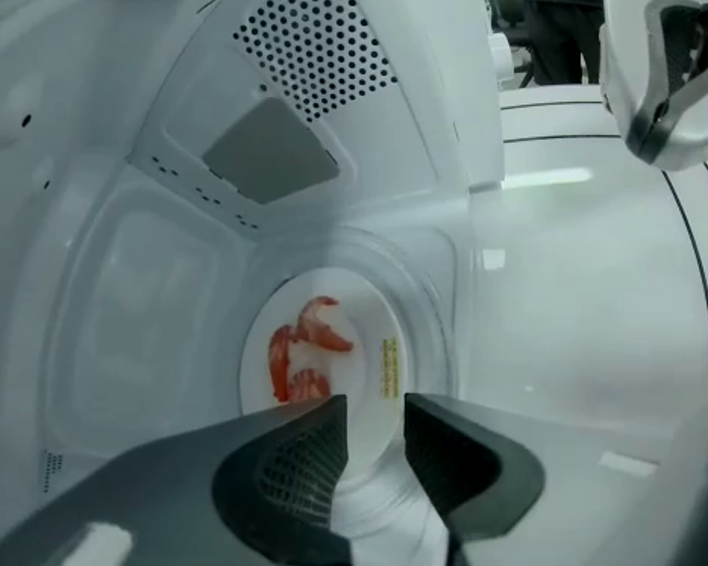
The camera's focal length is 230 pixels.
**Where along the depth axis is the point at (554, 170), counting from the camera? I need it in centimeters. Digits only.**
15.5

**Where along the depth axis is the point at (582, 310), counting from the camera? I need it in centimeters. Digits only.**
11.6

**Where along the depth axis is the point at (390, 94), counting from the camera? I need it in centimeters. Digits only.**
9.8

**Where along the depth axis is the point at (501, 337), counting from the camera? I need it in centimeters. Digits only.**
14.4

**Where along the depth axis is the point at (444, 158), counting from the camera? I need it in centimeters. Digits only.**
13.0

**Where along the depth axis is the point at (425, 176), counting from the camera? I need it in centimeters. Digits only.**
14.5

